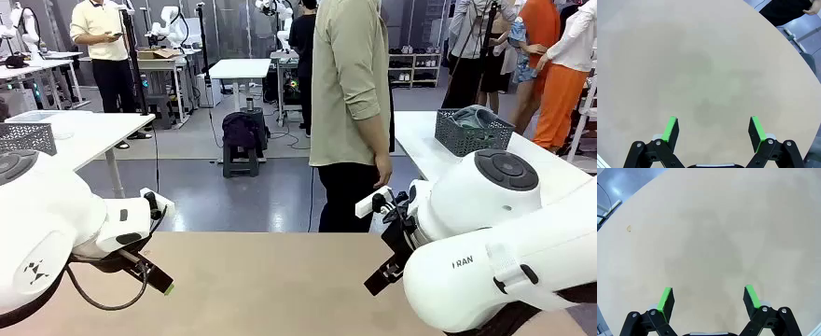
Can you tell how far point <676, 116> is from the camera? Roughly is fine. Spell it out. two hundred forty-nine millimetres
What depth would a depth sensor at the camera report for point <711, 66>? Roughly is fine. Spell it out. two hundred seventy-four millimetres
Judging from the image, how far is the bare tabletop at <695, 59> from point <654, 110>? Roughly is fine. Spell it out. one hundred thirty-nine millimetres
